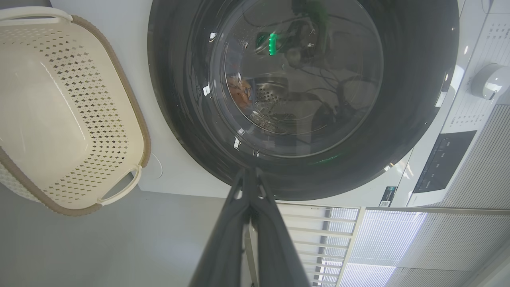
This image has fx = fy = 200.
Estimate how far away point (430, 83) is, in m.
0.275
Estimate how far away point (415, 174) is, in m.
0.398
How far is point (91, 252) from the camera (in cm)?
43.5
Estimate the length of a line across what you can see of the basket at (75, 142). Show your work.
Real size ≈ 30.6 cm
Edges: (75, 16), (75, 215)
Size in the image = 215 - 16 = 199 px
